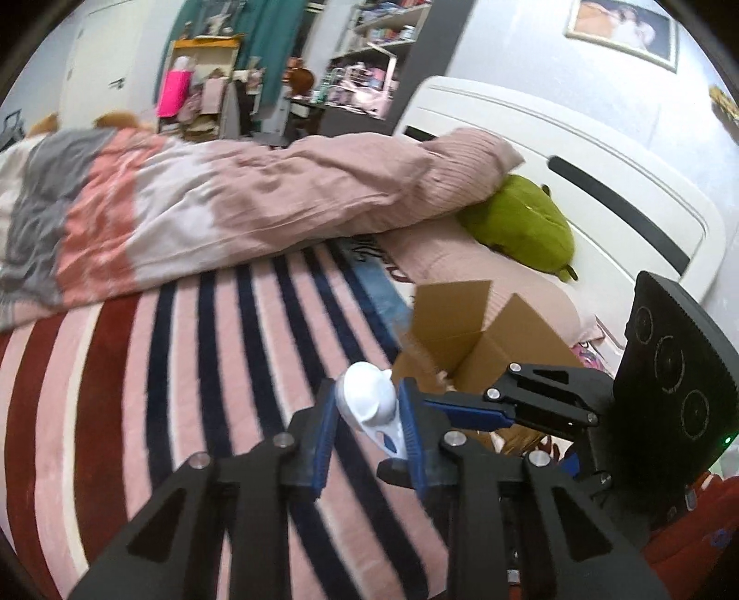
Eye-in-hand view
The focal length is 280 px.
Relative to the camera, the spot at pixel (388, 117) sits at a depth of 48.1 inches.
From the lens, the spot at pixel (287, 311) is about 16.9 inches away.
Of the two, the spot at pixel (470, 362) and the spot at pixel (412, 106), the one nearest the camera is the spot at pixel (470, 362).
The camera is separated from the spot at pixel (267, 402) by 12.0 inches.
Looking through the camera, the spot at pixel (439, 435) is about 3.3 inches away.
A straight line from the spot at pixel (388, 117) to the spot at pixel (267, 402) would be 57.6 inches long.
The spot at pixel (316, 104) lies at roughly 46.0 inches from the camera.
